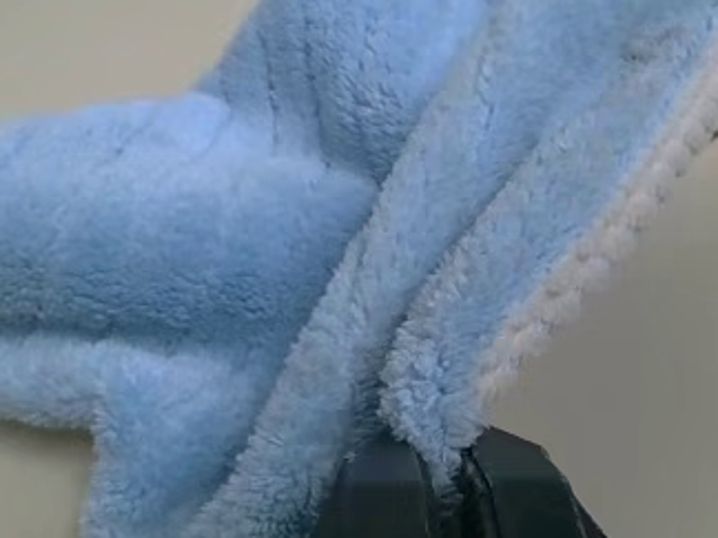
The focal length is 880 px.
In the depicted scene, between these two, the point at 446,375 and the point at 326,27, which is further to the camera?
the point at 326,27

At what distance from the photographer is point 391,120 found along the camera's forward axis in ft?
0.479

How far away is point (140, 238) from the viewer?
0.441ft

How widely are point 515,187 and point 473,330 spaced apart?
0.026 meters

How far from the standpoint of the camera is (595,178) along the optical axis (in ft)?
0.378

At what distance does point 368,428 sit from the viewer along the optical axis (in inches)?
3.86

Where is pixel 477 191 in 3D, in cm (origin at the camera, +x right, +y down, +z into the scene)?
(1.6, -1.0, 11.9)

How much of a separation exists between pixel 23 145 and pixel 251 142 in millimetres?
37

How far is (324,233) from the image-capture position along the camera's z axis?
5.38 inches

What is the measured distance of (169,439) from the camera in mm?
121

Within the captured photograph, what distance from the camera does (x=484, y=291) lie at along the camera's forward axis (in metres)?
0.100

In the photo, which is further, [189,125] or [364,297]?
[189,125]

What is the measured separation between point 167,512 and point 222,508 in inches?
0.58

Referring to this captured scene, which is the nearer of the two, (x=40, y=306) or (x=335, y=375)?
(x=335, y=375)

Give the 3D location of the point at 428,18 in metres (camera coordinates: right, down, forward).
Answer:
(0.012, -0.043, 0.157)

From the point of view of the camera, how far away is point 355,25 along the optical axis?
15.2 centimetres

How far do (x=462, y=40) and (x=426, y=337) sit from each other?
78 millimetres

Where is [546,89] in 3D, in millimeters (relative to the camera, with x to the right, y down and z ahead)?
(27, -26, 130)

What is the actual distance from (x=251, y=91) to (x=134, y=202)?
0.117ft

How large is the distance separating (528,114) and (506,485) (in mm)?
66

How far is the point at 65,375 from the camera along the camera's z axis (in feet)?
0.442
